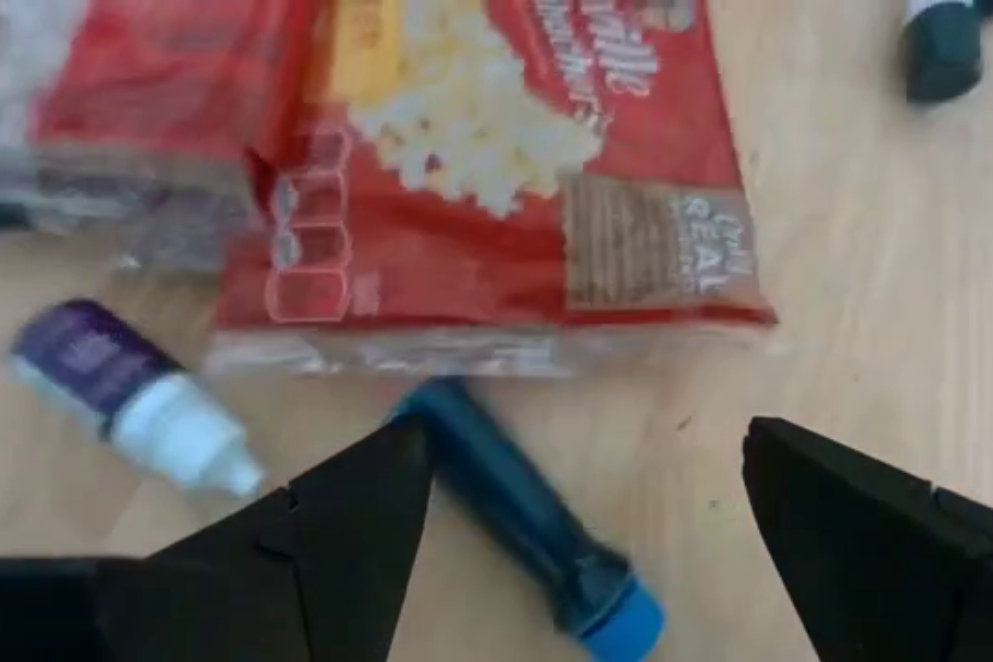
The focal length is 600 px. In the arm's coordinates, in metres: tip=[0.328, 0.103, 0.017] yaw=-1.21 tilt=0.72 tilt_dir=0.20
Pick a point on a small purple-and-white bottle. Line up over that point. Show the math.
Small purple-and-white bottle: at (129, 398)
Where the gripper would land: (559, 454)
Offset right in the image ≈ -0.082 m
Offset up in the image ≈ 0.004 m
Image right, in the arm's axes = (cos(yaw), sin(yaw)) = (cos(-1.21), sin(-1.21)) = (0.353, -0.936)
Image up, in the arm's axes = (-sin(yaw), cos(yaw)) = (0.936, 0.353)
Move = offset right × image right + offset up × image up = -0.082 × (0.353, -0.936) + 0.004 × (0.936, 0.353) = (-0.025, 0.078) m
Target = tip + move = (0.328, 0.103) + (-0.025, 0.078) = (0.303, 0.181) m
Distance to move = √((-0.025)² + 0.078²) = 0.082 m
Lined up before the move (within 0.02 m)? 0.082 ≥ 0.02, so no
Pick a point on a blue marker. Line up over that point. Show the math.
Blue marker: at (515, 525)
Where the gripper would land: (559, 454)
Offset right in the image ≈ -0.011 m
Offset up in the image ≈ -0.015 m
Image right, in the arm's axes = (cos(yaw), sin(yaw)) = (cos(-1.21), sin(-1.21)) = (0.353, -0.936)
Image up, in the arm's axes = (-sin(yaw), cos(yaw)) = (0.936, 0.353)
Move = offset right × image right + offset up × image up = -0.011 × (0.353, -0.936) + (-0.015) × (0.936, 0.353) = (-0.018, 0.005) m
Target = tip + move = (0.328, 0.103) + (-0.018, 0.005) = (0.310, 0.108) m
Distance to move = √((-0.018)² + 0.005²) = 0.019 m
Lined up before the move (within 0.02 m)? 0.019 < 0.02, so yes
